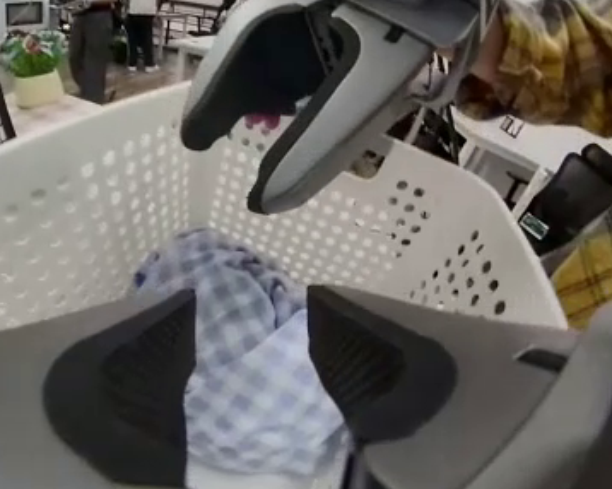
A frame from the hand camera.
**Question:** Not the pixel distance, the real one: how far is the spot at x=288, y=4 from the spot at x=371, y=84?
A) 4.3cm
B) 7.0cm
**Answer:** B

**Question:** Find the depth of the spot at x=252, y=47.
A) 6.0cm
B) 3.3cm
C) 19.5cm
D) 10.8cm
**Answer:** D

**Question:** From the camera, how far is the spot at x=448, y=2?
A) 1.9cm
B) 7.8cm
C) 15.7cm
D) 3.9cm
**Answer:** B

**Question:** dist the spot at x=252, y=47 to the spot at x=373, y=120?
A) 7.9cm
B) 13.6cm
**Answer:** A

